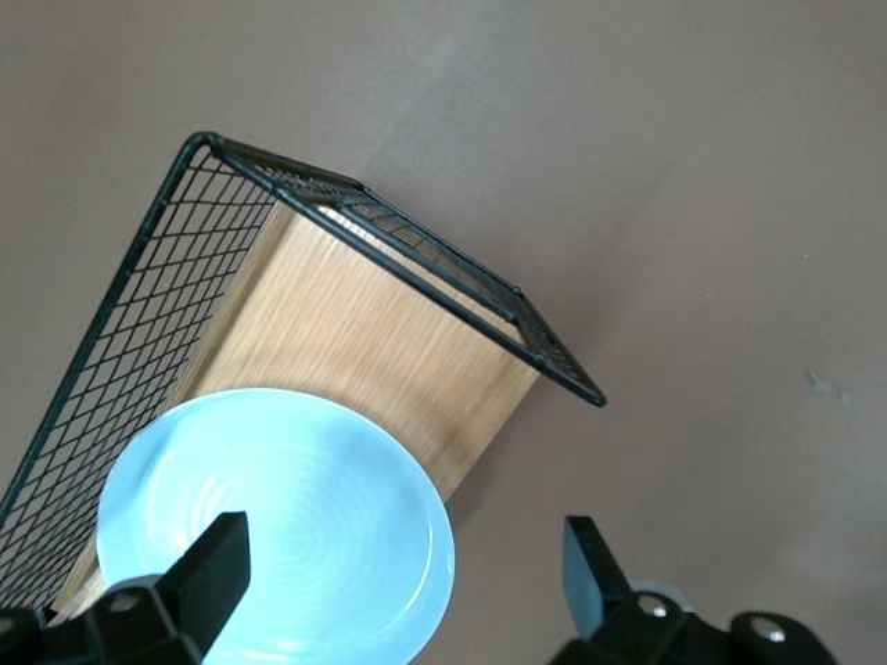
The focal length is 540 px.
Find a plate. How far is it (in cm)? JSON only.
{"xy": [276, 527], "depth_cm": 28.2}
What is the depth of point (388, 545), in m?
0.282
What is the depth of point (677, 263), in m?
0.414
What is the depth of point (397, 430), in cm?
27.9
